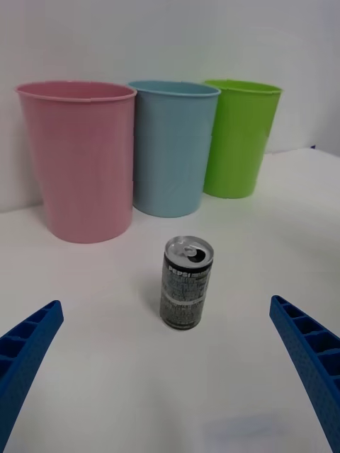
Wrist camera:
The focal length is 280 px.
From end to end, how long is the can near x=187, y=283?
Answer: 11.2 centimetres.
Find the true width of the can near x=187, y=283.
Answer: 5.0 centimetres.
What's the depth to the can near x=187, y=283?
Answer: 28.6 centimetres.
